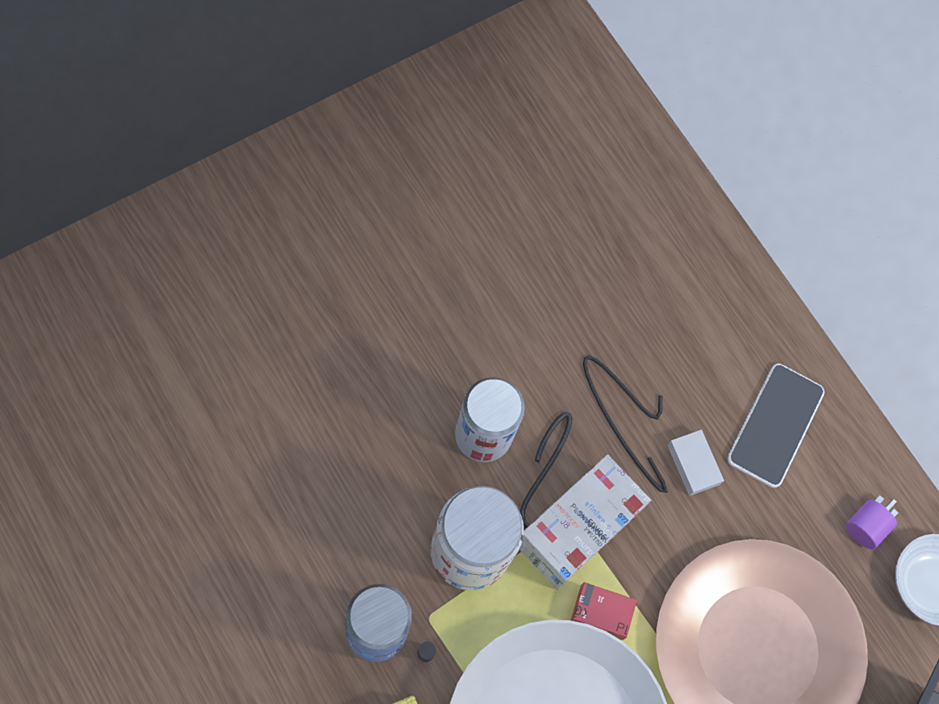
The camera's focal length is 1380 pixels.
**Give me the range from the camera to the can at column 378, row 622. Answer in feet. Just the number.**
4.6

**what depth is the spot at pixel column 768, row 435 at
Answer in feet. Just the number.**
5.3

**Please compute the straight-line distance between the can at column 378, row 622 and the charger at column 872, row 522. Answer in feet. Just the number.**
1.9

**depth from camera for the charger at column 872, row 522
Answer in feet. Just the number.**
5.1

